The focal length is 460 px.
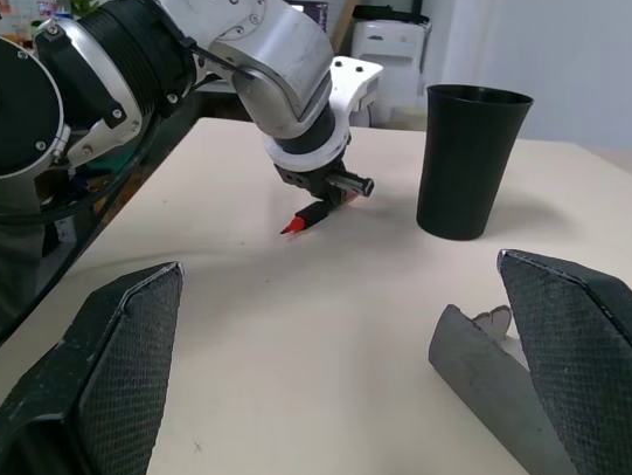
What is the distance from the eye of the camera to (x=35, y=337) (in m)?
0.25

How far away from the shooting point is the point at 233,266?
333mm

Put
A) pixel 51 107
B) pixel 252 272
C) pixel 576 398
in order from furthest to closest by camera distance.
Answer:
pixel 252 272
pixel 51 107
pixel 576 398

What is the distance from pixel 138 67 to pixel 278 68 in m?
0.08

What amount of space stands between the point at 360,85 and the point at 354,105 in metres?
0.02

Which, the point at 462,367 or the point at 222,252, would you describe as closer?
the point at 462,367

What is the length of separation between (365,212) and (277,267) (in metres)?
0.13

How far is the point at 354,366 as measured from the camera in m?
0.25

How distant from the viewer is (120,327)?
0.219 feet

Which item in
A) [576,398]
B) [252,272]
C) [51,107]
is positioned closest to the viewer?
[576,398]

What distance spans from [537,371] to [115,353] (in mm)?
75

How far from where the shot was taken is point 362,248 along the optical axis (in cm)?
37.0

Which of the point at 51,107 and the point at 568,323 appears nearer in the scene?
the point at 568,323

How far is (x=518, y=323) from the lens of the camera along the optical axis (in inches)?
3.78

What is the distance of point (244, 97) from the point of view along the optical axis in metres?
0.30

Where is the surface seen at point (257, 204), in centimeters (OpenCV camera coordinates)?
(-5.5, -3.1, 43.4)

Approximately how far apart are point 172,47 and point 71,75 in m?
0.06

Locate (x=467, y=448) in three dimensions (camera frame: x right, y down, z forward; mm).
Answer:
(68, 95, 209)

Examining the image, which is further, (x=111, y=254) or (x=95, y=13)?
(x=111, y=254)

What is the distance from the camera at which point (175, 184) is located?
18.43 inches

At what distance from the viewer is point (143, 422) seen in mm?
72

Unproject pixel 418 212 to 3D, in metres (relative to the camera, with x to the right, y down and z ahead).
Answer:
(0.090, -0.022, 0.412)

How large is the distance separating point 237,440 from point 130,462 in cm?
14.7
